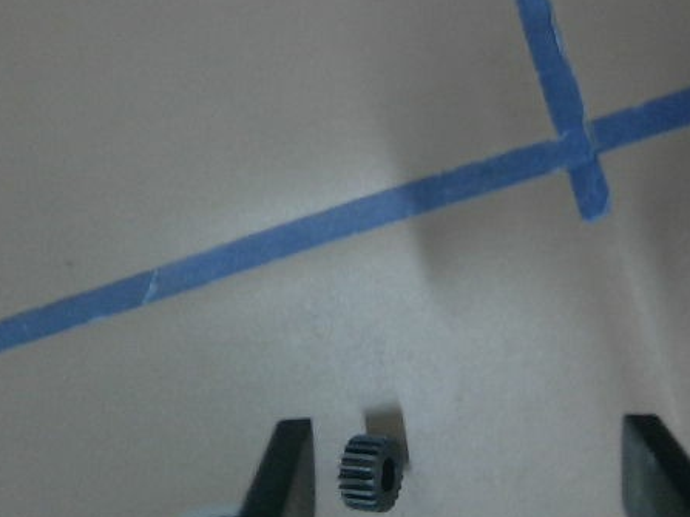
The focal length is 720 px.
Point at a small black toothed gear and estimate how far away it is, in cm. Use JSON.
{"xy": [372, 460], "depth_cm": 21.2}
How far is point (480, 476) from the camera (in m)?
0.225
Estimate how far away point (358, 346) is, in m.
0.225
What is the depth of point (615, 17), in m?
0.203
